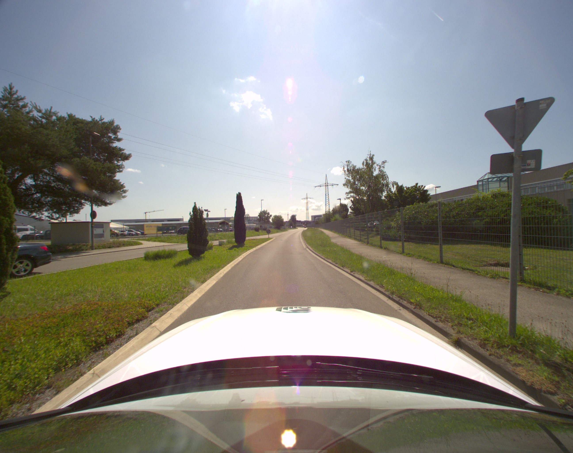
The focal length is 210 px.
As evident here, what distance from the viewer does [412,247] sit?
10.9 m

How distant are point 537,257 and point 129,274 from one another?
43.3 feet

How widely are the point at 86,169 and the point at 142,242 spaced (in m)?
9.51

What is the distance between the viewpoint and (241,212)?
17173mm

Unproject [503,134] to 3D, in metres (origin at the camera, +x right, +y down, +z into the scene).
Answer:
(2.45, -1.03, 2.47)

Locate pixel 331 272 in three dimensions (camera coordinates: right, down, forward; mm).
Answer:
(1365, 1540, 7110)

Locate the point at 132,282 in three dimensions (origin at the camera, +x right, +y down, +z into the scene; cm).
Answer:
(-441, 157, 597)

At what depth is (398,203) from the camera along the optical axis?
128 feet

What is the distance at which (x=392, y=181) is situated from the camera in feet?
75.3

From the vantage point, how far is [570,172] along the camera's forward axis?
12.4m

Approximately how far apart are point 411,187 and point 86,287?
145 feet

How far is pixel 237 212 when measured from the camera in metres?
17.1

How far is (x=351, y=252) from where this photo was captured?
32.8 feet

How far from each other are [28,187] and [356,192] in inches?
1062

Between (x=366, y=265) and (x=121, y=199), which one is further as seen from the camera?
(x=121, y=199)

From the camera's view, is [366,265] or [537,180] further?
[537,180]

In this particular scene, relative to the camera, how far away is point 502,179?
48.2 metres

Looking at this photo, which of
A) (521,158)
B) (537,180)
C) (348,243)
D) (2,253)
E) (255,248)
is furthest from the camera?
(537,180)

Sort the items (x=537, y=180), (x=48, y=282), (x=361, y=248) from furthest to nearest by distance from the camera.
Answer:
(x=537, y=180)
(x=361, y=248)
(x=48, y=282)

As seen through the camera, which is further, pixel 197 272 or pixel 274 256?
pixel 274 256

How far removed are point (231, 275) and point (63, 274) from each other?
5.58 m

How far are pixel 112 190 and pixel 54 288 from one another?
1326cm

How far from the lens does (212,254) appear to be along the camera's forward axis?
12.2m
